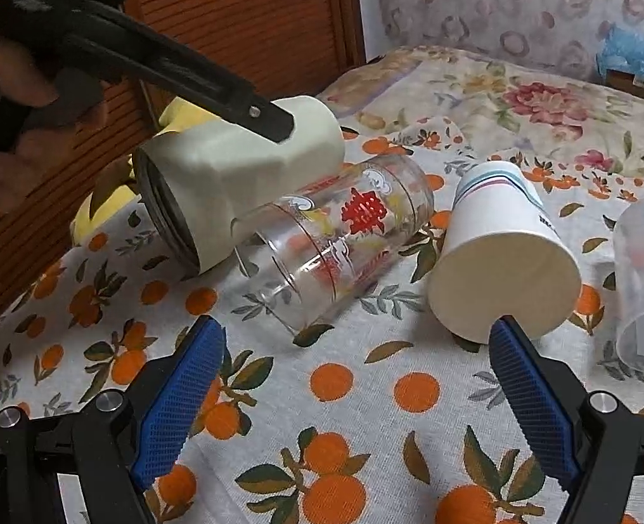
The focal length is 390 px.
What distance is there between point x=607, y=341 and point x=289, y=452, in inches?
Roughly 6.6 in
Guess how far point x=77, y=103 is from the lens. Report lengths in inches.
Roughly 5.5 in
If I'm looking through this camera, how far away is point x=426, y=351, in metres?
Roughly 0.187 m
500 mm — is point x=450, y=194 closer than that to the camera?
Yes
